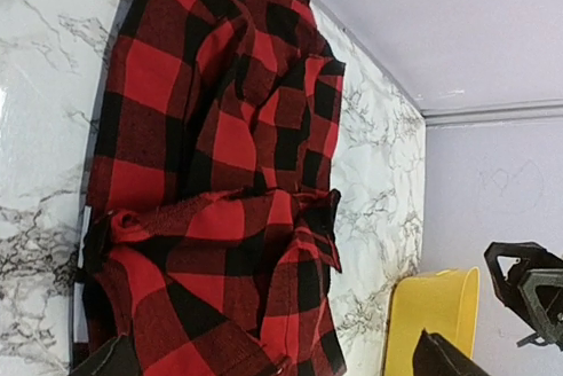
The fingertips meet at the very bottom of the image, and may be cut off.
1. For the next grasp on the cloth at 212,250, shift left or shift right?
left
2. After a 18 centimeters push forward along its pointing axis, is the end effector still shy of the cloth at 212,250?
nope
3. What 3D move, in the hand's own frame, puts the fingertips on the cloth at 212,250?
3.9 centimeters to the left; 6.5 centimeters down; 13.1 centimeters forward
